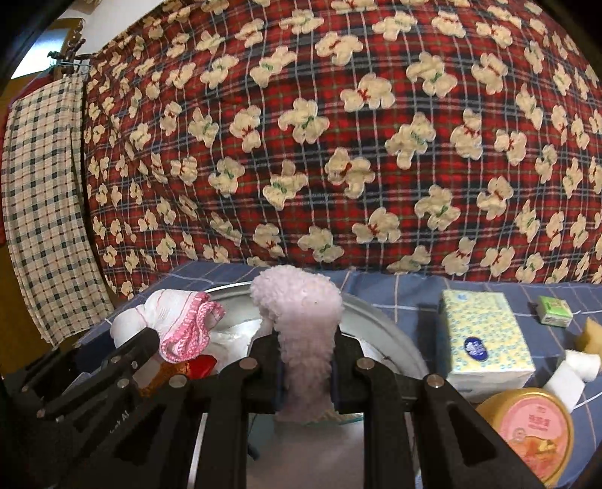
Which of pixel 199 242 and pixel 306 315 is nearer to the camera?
pixel 306 315

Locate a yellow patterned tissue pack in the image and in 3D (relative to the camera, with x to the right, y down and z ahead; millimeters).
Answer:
(485, 339), at (166, 73, 153)

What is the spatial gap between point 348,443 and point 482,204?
0.367m

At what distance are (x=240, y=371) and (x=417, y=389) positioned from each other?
0.209ft

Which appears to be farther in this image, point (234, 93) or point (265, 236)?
point (265, 236)

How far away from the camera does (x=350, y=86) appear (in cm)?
25.5

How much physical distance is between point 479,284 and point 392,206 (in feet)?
0.723

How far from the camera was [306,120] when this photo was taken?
29.3 cm

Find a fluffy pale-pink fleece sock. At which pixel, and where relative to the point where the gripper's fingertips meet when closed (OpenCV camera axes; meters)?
(301, 312), offset (-0.002, -0.015, -0.039)

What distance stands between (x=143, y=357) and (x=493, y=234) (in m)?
0.473

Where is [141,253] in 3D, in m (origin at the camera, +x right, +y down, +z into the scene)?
(-0.488, -0.017, 0.573)

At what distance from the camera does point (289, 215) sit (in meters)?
0.376

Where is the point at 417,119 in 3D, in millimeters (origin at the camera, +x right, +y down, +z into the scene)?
(159, -195, 250)

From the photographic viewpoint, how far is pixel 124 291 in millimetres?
627

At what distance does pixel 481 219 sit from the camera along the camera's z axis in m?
0.290

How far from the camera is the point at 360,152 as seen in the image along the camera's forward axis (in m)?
0.297

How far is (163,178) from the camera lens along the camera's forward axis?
41.5cm

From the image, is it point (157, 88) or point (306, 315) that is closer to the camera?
point (306, 315)

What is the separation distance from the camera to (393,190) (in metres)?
0.313
